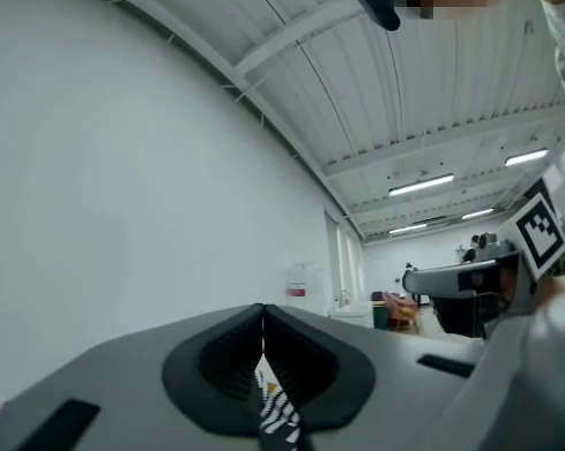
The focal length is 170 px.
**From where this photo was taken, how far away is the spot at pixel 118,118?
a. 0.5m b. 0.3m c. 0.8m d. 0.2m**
a. 0.5m

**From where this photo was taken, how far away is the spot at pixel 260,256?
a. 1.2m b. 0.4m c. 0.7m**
a. 1.2m

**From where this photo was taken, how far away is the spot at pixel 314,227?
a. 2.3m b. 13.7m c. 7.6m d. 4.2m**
a. 2.3m

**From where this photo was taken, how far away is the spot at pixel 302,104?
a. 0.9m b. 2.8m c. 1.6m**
c. 1.6m

